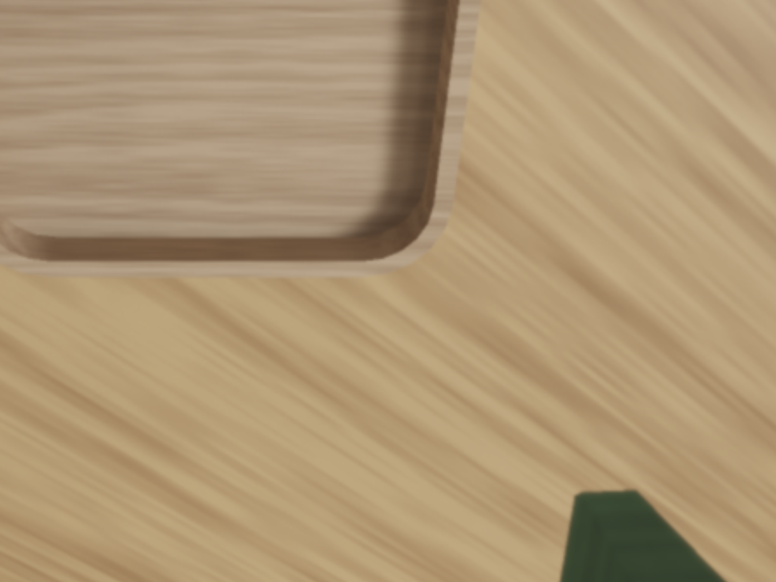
Robot, how far up or down in your own frame do you need to shift to line up with the tray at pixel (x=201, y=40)? Measure in cm.
Answer: 1.4 up
Must the jaws be moved left so they line up with pixel (x=585, y=99)?
Answer: nope
Approach-axis distance from fingertips to the tray, please. Measure in cm. Digits only.
Answer: 12.4
How far forward must the end effector still travel before its fingertips come level with pixel (x=585, y=99)? Measure in cm. Digits only.
Answer: 12.7
Along the gripper's forward direction, how far do the fingertips have left to pixel (x=737, y=196)? Measure in cm. Digits only.
Answer: 12.8
I need to line up with the tray. How far sideways? Measure in cm.
Answer: 0.6 to the left
